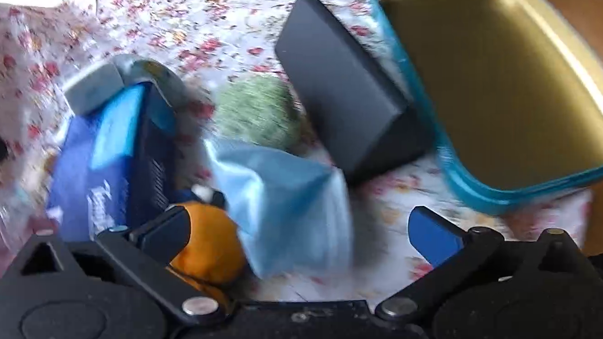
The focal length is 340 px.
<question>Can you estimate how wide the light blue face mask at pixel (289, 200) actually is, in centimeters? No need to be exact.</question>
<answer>6cm.</answer>
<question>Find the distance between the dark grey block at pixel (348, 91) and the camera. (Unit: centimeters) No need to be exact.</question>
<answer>21cm.</answer>
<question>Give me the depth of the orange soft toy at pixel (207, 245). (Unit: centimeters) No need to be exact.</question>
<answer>17cm.</answer>
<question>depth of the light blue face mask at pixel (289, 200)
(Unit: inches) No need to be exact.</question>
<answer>7in.</answer>
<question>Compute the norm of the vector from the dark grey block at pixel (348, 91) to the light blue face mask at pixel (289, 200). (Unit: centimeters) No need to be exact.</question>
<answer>8cm.</answer>
